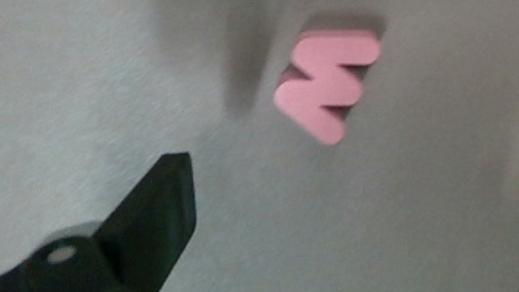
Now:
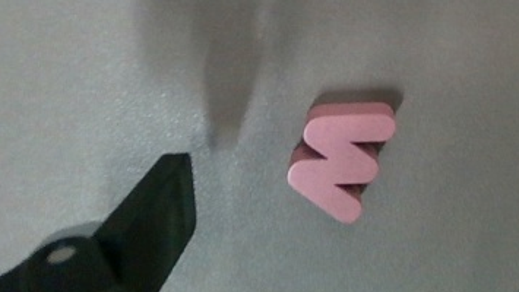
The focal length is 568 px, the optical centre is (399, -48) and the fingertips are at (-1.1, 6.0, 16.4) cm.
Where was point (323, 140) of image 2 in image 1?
[311, 61]
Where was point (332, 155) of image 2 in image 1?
[318, 76]
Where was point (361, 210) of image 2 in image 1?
[344, 133]
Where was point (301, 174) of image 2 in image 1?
[288, 94]
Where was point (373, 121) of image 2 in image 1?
[359, 45]
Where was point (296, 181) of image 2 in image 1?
[282, 101]
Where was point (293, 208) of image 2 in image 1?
[278, 129]
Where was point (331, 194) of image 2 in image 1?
[315, 115]
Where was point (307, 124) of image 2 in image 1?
[297, 45]
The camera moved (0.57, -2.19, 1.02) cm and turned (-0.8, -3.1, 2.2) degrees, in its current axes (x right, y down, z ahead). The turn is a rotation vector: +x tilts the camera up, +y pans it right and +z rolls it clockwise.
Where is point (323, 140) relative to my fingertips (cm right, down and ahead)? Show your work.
In image 1: (311, 61)
Lens distortion: small
Without the rotation = (311, 61) rotated by (0.8, 3.1, -2.2) degrees = (346, 55)
Disparity in y = 55 - 140 = -85 px
Pixels from centre = 55 - (-48) = 103 px
Depth = (focal length * move down - pixels from centre * move ahead) / disparity = (568 * (-2.19) - 103 * 1.02) / (-85) = (-1243.92 - 105.06) / (-85) = -1348.98 / (-85) = 15.9 cm
Right of the camera = (x - centre x) * depth / focal length = (323 - 399) * 15.9 / 568 = -2.1 cm
Down from the camera = (y - centre y) * depth / focal length = (140 - (-48)) * 15.9 / 568 = 5.3 cm
From the fingertips = (right, down, depth) - fingertips = (-2.1, 5.3, 15.9) - (-1.1, 6.0, 16.4) = (-1.0, -0.7, -0.5) cm
Between the fingers? yes
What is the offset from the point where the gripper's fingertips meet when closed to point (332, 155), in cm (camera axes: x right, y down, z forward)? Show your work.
In image 1: (318, 76)
Lens distortion: small
Without the rotation = (318, 76) rotated by (0.8, 3.1, -2.2) degrees = (354, 69)
Disparity in y = 69 - 155 = -86 px
Pixels from centre = 69 - (-48) = 117 px
Depth = (focal length * move down - pixels from centre * move ahead) / disparity = (568 * (-2.19) - 117 * 1.02) / (-86) = (-1243.92 - 119.34) / (-86) = -1363.26 / (-86) = 15.9 cm
Right of the camera = (x - centre x) * depth / focal length = (332 - 399) * 15.9 / 568 = -1.9 cm
Down from the camera = (y - centre y) * depth / focal length = (155 - (-48)) * 15.9 / 568 = 5.7 cm
From the fingertips = (right, down, depth) - fingertips = (-1.9, 5.7, 15.9) - (-1.1, 6.0, 16.4) = (-0.8, -0.3, -0.5) cm
Between the fingers? yes
